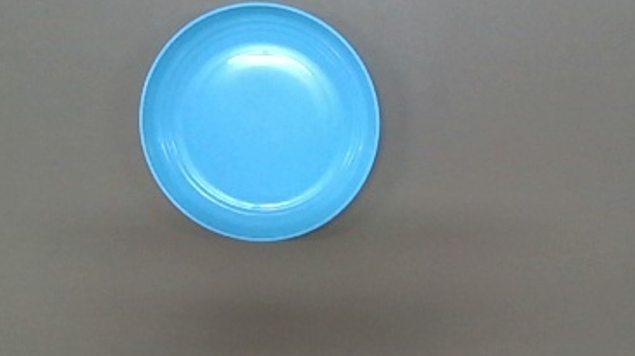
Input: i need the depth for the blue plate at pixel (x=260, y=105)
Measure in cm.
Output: Around 57 centimetres.
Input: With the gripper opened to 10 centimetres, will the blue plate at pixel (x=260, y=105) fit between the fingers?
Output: No.
